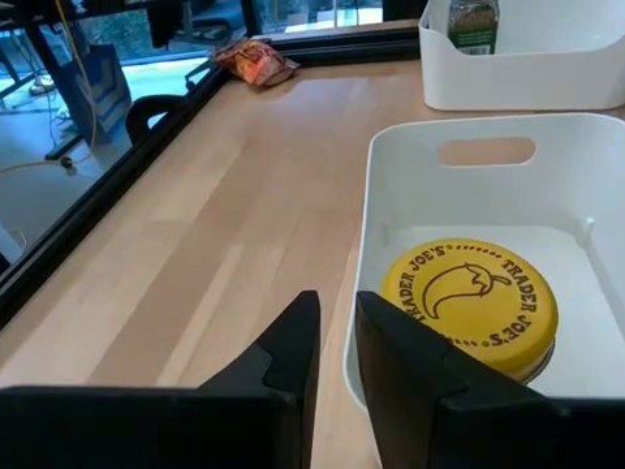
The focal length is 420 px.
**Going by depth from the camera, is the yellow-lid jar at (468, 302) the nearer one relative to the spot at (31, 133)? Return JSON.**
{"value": true}

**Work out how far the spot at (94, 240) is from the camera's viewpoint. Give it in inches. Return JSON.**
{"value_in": 14.3}

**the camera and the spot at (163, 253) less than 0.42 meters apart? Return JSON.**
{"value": true}

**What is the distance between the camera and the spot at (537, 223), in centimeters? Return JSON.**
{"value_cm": 29.3}

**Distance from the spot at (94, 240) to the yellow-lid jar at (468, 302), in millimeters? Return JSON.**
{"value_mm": 338}

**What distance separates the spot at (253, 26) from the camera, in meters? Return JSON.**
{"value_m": 2.069}

